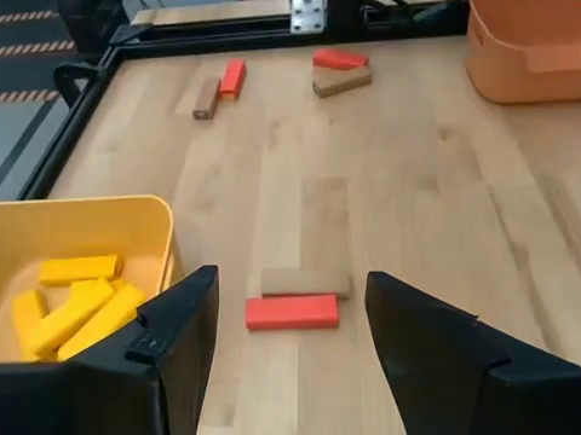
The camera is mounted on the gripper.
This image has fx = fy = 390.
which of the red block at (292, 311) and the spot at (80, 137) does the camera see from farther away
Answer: The spot at (80, 137)
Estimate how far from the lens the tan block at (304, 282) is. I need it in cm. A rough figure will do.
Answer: 34 cm
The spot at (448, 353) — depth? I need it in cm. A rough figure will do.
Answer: 7 cm
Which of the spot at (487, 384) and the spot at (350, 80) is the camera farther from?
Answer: The spot at (350, 80)
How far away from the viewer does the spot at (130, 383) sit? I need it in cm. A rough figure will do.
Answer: 4 cm
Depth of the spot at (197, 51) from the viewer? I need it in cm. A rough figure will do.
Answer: 62 cm
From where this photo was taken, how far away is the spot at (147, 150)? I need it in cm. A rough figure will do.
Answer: 48 cm
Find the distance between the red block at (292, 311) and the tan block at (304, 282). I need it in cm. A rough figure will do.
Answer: 3 cm
